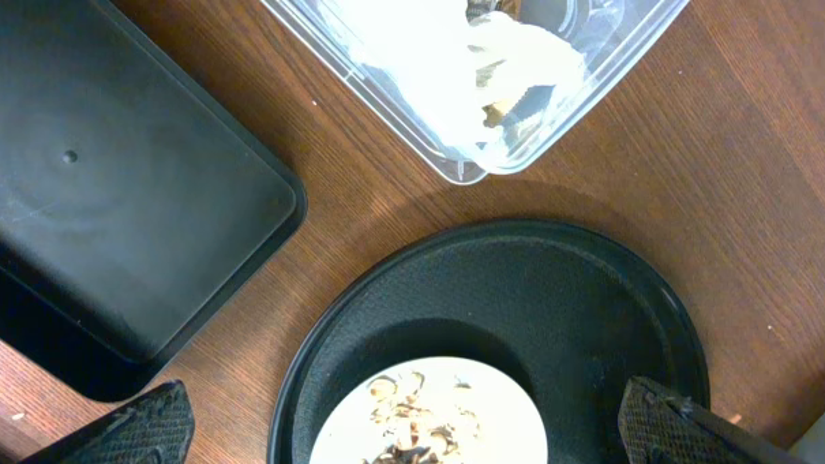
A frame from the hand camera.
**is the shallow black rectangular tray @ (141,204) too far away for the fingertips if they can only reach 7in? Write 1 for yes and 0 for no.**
1

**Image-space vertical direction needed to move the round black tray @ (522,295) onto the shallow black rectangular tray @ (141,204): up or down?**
up

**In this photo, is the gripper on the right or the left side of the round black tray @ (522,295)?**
left

